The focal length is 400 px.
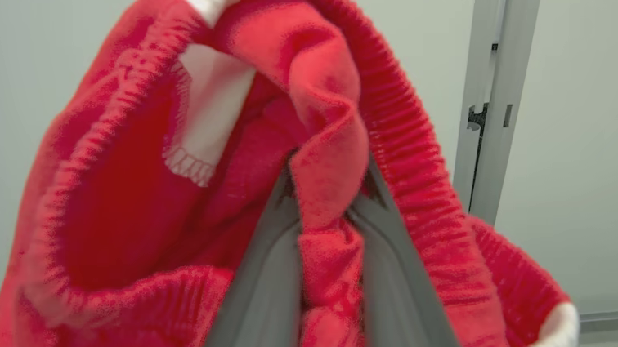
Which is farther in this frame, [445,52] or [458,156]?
[458,156]

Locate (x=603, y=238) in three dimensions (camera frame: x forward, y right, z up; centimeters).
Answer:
(62.3, 46.8, -10.3)

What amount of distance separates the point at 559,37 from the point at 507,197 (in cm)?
23.8

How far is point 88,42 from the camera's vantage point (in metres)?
0.46

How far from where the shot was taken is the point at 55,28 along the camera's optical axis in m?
0.45

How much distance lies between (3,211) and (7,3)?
0.972ft

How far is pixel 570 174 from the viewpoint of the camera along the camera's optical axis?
1.855 ft

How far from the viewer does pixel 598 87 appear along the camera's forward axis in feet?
1.64

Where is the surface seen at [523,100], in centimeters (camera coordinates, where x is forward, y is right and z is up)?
(51.1, 28.6, 9.7)

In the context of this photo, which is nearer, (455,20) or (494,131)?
(455,20)

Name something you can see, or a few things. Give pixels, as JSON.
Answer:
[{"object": "red ribbed garment", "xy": [121, 214]}]

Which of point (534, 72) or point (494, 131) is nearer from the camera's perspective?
point (534, 72)

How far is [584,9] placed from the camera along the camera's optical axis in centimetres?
45.1

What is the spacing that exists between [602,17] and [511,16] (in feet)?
0.38

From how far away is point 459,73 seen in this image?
488mm

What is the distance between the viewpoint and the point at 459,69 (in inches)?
19.13

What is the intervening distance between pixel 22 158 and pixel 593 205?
0.82 meters

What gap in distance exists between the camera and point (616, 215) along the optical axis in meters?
0.60
